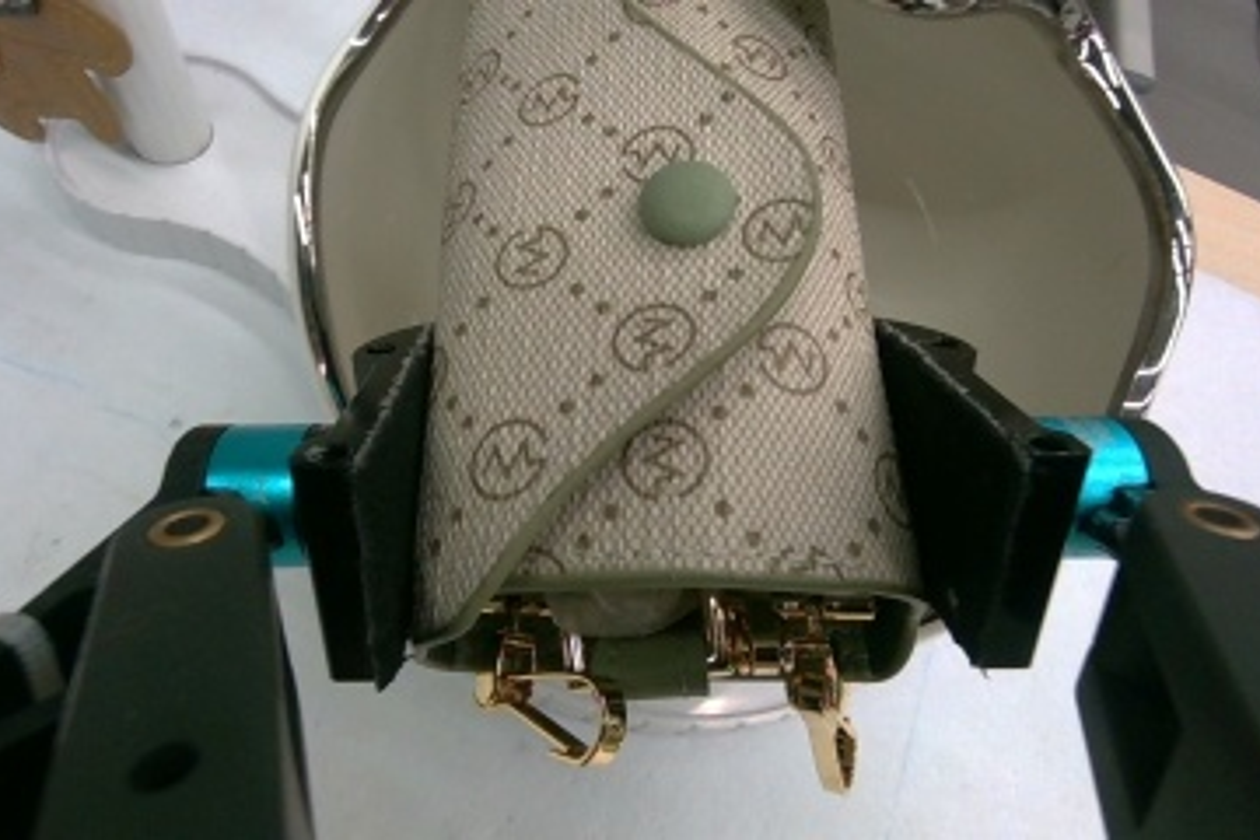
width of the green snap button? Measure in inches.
I'd estimate 0.5 inches.
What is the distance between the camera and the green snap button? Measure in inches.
3.6 inches from the camera.
